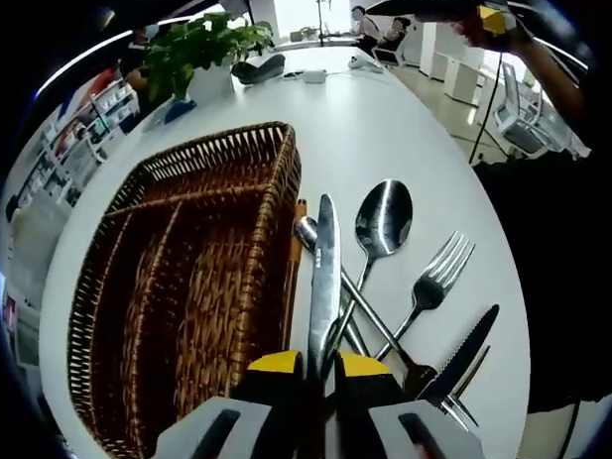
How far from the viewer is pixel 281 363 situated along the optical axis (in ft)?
0.27

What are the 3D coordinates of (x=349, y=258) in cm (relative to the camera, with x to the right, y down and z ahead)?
(3.3, 2.1, 15.2)

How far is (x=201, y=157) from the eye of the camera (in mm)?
224

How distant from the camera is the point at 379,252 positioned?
14.8cm

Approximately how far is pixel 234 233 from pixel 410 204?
148 mm

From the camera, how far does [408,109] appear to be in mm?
295

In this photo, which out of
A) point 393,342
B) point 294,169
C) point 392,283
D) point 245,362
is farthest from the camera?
point 294,169

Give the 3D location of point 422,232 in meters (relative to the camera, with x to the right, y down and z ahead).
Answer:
(0.097, 0.001, 0.156)

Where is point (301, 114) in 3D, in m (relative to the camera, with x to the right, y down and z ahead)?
(-0.011, -0.190, 0.307)

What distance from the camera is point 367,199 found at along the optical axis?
0.17 m

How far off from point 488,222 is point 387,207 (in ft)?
0.39

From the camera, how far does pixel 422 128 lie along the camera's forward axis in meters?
0.25

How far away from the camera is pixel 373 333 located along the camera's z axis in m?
0.12

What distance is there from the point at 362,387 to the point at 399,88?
21.21 inches

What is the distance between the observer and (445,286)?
0.412ft

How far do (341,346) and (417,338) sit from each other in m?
0.05

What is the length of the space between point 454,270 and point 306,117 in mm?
290

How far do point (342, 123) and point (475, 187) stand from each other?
0.648 ft

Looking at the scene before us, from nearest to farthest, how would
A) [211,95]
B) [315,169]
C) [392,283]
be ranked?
[392,283]
[315,169]
[211,95]

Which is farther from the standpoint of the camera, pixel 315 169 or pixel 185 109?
pixel 185 109

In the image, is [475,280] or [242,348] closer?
[242,348]

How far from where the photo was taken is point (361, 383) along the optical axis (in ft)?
0.21
